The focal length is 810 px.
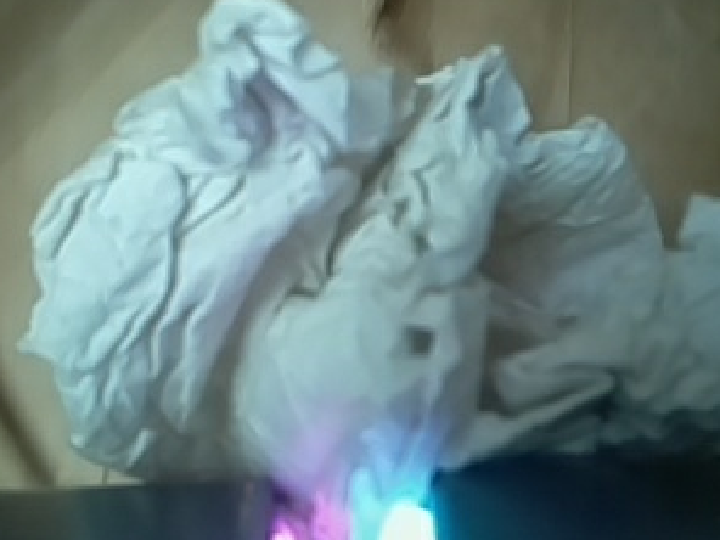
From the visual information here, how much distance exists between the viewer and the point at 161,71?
15.9cm

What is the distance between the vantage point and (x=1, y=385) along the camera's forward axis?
0.533 feet

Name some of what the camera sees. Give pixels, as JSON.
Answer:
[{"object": "white paper", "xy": [363, 288]}]

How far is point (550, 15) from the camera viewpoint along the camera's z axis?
155 millimetres

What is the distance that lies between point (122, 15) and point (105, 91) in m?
0.016

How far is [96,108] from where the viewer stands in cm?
16.0

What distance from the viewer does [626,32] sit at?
0.158m

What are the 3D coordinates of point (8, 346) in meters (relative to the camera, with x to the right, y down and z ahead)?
(-0.073, 0.016, 0.162)

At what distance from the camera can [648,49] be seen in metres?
0.158

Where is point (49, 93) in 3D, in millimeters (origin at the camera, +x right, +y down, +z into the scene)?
(-63, -36, 159)

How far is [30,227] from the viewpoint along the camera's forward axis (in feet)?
0.530

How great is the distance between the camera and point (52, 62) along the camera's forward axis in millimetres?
158
